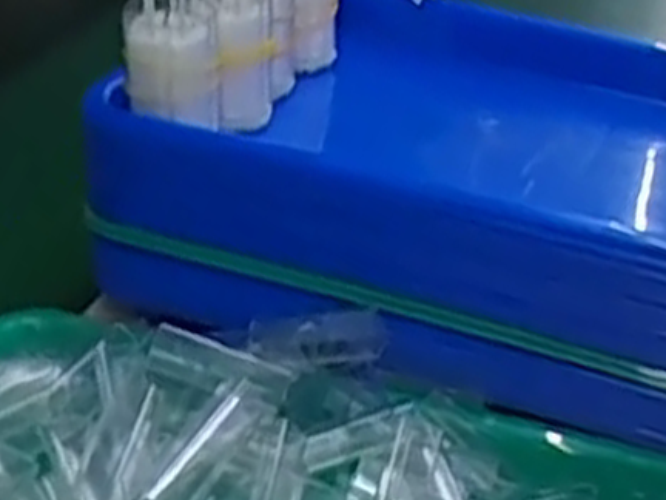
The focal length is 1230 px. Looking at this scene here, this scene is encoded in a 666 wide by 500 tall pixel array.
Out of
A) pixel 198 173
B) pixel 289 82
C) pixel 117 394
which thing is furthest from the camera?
pixel 289 82

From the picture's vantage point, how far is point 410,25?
2.269ft

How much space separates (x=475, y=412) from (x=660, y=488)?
0.08 metres

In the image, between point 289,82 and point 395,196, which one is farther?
point 289,82

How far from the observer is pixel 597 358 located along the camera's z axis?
49.5 centimetres

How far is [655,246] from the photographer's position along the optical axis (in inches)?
18.38

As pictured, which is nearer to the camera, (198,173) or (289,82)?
(198,173)

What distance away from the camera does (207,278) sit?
1.820ft

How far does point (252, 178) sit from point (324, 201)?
3.2 centimetres

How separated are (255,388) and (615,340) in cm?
14.5

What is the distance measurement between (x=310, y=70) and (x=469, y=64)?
9.1 centimetres

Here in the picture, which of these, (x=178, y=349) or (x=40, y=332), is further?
(x=40, y=332)

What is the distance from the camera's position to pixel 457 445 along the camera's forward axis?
49.7cm

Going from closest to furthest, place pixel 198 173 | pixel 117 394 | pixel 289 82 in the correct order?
pixel 117 394 → pixel 198 173 → pixel 289 82

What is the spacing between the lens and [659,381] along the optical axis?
1.603 feet

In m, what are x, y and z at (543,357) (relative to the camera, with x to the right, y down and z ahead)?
(0.087, 0.044, 0.503)

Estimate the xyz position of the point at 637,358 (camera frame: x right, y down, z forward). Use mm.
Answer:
(123, 44, 488)

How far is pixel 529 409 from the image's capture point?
1.693 ft

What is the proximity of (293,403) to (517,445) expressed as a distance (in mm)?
94

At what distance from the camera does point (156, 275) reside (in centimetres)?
56.7

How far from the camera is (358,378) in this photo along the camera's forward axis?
515mm

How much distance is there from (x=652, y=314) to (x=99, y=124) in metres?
0.25

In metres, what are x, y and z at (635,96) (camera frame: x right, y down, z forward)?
(0.162, -0.082, 0.660)
